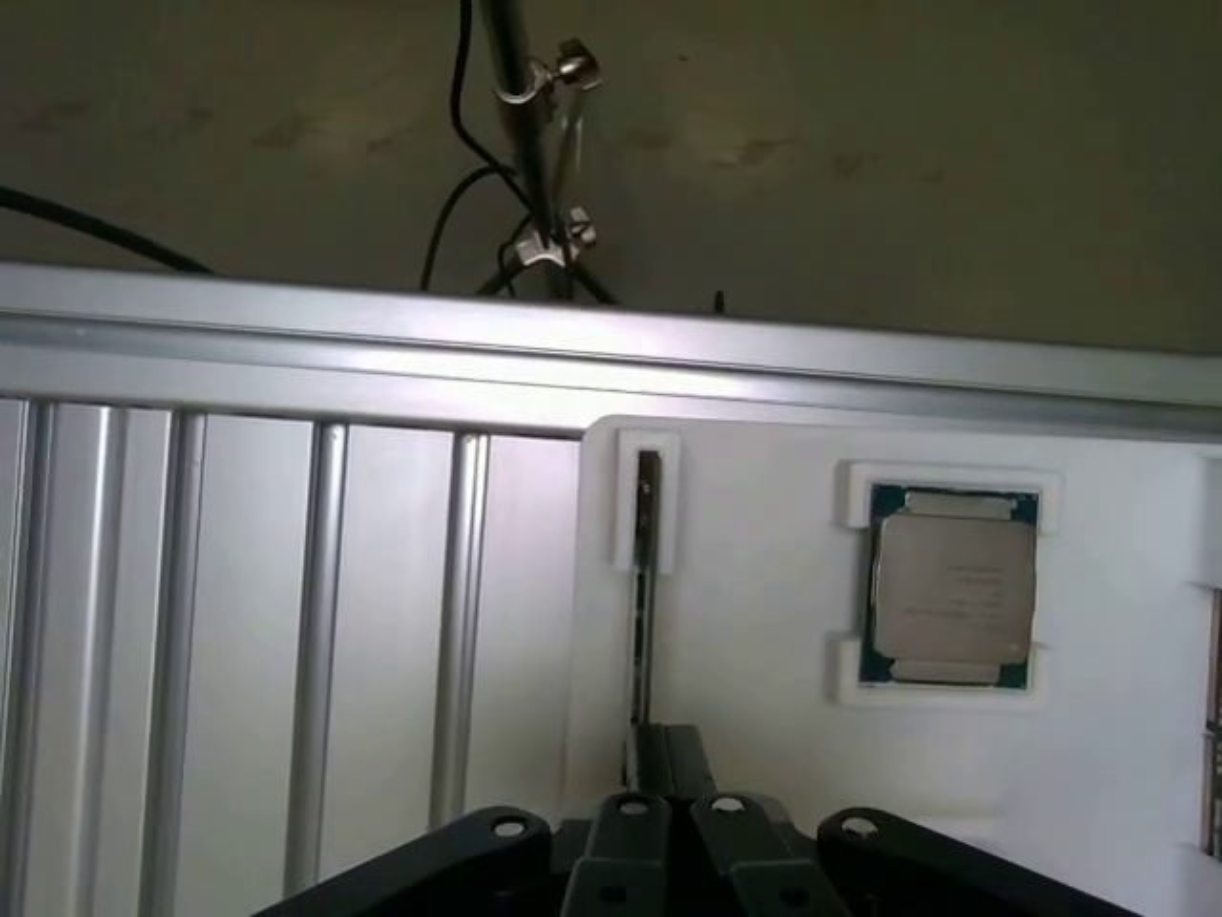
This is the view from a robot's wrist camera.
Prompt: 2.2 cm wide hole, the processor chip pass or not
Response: no

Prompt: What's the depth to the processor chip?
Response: 19.4 cm

